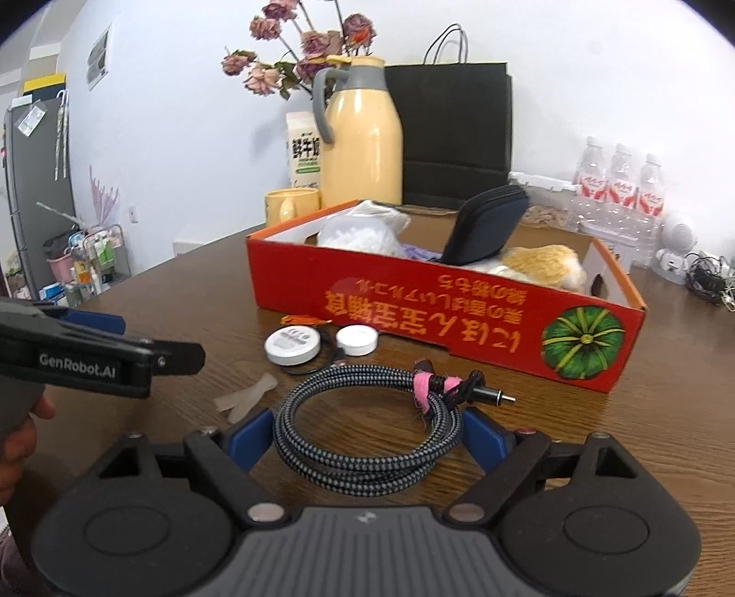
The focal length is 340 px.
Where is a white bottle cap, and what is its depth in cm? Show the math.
Pixel: (357, 340)
Endpoints: (335, 341), (378, 341)
Apparent size = 378 - 335 = 43 px
Real size ~ 3.2 cm
Distance from the camera = focal length * real size / apparent size = 340 * 3.2 / 43 = 25.3 cm
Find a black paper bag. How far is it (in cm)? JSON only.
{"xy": [453, 133], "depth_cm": 51.6}
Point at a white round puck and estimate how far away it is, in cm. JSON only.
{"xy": [293, 346], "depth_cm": 24.3}
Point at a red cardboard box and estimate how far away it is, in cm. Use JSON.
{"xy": [441, 317], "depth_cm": 23.9}
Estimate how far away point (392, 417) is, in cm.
19.9
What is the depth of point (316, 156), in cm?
60.5
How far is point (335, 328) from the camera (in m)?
0.28
